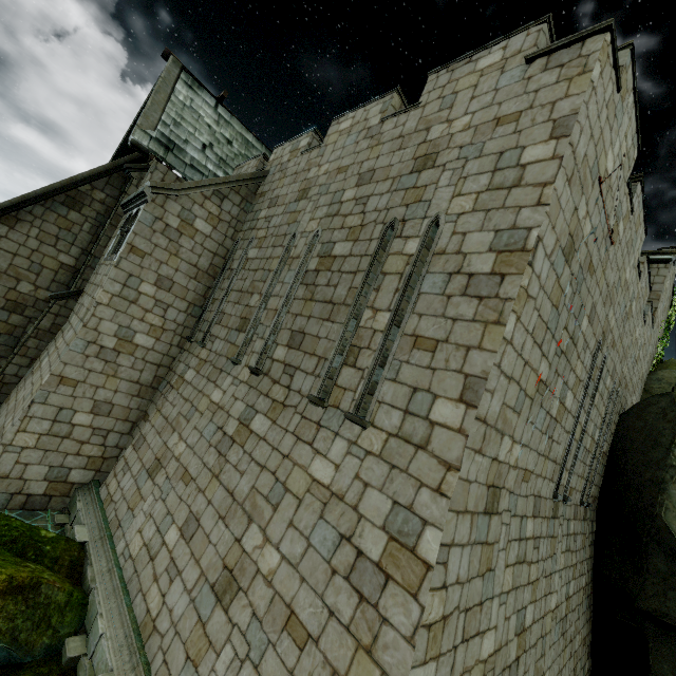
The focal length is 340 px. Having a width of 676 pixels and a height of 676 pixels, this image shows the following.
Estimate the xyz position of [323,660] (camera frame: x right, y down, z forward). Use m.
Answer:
(-0.16, 3.51, 3.68)

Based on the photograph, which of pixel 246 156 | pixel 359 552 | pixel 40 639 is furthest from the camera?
pixel 246 156

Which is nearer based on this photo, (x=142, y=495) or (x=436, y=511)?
(x=436, y=511)

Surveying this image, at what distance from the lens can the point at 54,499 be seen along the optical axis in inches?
339

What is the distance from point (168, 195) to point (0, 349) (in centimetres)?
759

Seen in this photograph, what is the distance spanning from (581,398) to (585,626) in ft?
25.9

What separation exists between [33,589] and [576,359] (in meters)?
10.4

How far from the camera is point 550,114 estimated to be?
4910mm

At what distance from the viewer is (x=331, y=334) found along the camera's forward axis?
628 cm

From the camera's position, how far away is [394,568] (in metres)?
3.75

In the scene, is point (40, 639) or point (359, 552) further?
point (40, 639)

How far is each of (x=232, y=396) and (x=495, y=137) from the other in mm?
6936

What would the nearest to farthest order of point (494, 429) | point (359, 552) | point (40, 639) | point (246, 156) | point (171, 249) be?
point (359, 552), point (494, 429), point (40, 639), point (171, 249), point (246, 156)

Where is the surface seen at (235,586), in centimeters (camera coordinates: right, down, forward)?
(-147, 356, 484)

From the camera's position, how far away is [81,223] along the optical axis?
11.8 m

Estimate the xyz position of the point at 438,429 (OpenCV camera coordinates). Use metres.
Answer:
(1.27, 1.15, 4.25)

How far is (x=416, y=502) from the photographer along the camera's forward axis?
3.99 metres

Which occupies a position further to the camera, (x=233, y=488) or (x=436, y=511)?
(x=233, y=488)

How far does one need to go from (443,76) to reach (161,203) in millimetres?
7895

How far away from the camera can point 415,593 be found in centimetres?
352

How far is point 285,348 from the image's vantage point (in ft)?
23.1

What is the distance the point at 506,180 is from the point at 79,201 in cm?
1340

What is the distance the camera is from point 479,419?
159 inches
